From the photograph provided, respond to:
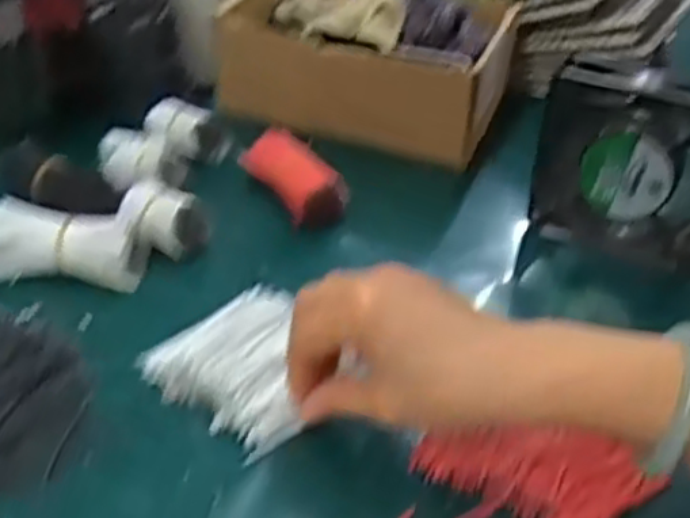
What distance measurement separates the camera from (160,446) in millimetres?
442

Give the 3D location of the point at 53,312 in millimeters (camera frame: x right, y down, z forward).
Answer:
(-160, 29, 508)

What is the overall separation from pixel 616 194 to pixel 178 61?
348 mm

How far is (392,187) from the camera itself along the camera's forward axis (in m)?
0.654

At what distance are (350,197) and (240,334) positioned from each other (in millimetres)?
163

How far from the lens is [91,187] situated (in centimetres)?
58.4

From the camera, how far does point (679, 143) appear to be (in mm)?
555

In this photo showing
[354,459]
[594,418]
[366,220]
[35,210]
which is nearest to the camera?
[594,418]

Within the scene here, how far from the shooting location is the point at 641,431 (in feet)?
1.234

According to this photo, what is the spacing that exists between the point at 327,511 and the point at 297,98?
14.42 inches

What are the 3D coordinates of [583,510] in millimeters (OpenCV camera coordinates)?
(109, 115, 412)

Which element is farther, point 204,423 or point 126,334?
point 126,334

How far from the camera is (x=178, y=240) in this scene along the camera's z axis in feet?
1.861

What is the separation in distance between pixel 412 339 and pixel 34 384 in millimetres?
196

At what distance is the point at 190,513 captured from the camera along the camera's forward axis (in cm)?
41.2

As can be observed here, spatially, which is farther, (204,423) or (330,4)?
(330,4)

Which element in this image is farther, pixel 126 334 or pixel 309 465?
pixel 126 334

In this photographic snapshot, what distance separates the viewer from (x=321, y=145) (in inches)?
26.12

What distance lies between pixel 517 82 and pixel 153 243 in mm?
388

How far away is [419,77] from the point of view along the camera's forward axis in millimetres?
654

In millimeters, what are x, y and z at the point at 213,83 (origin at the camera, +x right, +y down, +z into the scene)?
(-105, -141, 733)

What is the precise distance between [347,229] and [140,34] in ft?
0.734

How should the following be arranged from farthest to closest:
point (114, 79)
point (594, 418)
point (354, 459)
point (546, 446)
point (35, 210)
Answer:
point (114, 79) → point (35, 210) → point (354, 459) → point (546, 446) → point (594, 418)
